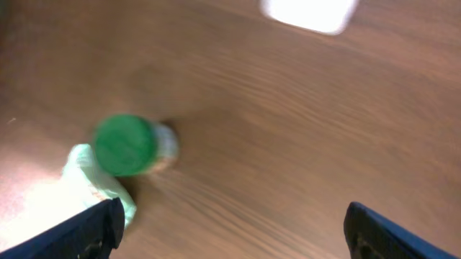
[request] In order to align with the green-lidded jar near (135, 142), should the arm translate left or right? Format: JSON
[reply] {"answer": "left"}
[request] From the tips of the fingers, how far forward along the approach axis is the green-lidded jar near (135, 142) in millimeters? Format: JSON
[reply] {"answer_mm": 142}
